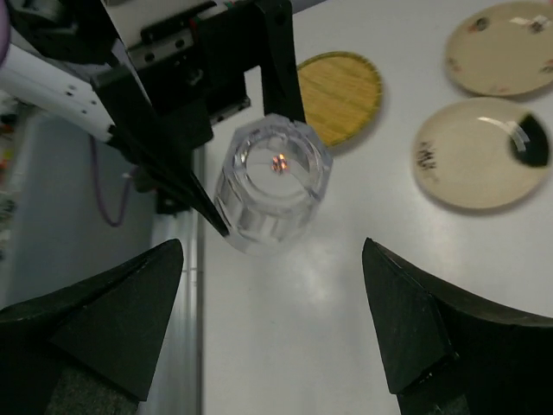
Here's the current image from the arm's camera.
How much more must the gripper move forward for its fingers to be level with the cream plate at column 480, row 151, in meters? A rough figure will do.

Around 0.25 meters to go.

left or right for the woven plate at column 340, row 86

Easy: right.

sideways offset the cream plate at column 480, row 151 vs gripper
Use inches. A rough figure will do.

Just about 10 inches right.

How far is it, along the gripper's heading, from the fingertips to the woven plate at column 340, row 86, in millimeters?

408 millimeters.

